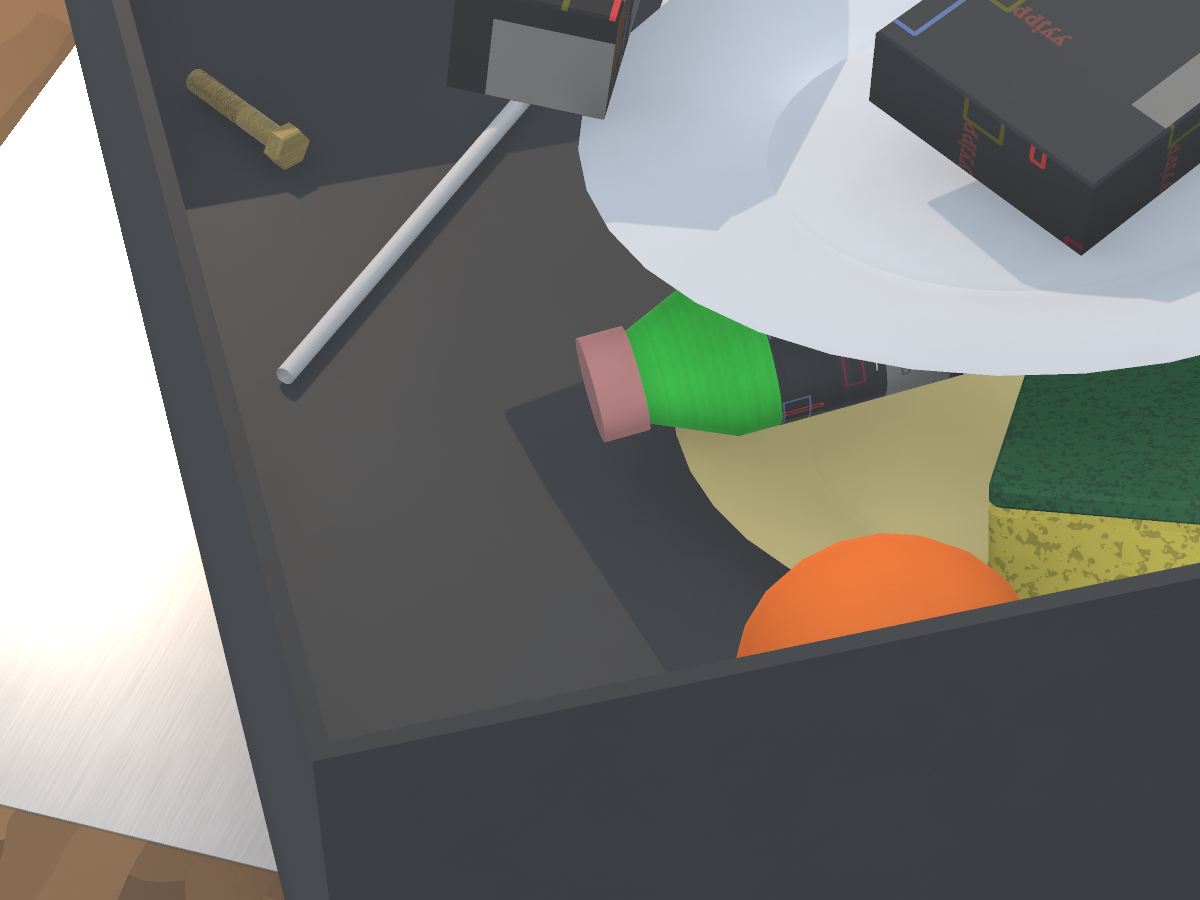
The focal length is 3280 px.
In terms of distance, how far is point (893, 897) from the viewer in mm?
709

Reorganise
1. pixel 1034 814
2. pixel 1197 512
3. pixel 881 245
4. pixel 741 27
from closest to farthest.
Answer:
pixel 1034 814 → pixel 1197 512 → pixel 881 245 → pixel 741 27

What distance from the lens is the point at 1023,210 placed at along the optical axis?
0.886 m

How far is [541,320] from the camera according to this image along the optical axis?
0.984m

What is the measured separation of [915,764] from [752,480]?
239 mm

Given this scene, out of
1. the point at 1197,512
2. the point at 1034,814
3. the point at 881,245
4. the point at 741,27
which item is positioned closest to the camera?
the point at 1034,814

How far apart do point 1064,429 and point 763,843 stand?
0.200 m

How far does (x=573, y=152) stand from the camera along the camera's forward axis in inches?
41.09

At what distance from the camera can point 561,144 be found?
104.7cm

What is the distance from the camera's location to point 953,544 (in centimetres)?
90.4

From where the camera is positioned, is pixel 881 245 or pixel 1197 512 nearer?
pixel 1197 512

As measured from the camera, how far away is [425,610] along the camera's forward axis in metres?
0.896

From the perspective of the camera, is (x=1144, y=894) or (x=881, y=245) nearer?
(x=1144, y=894)

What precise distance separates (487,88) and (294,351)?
101 mm

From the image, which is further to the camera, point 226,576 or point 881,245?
point 881,245

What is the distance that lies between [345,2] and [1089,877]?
1.627ft

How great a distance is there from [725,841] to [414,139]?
420mm

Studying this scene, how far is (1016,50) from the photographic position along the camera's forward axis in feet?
2.907

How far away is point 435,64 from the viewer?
3.543ft

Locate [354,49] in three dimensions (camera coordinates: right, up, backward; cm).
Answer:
(-8.1, 13.3, -108.7)

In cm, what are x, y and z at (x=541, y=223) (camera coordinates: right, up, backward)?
(-1.8, 7.0, -101.8)

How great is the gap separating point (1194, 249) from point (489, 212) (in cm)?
24.3

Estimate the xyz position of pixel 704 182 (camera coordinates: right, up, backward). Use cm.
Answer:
(2.9, 7.4, -91.0)
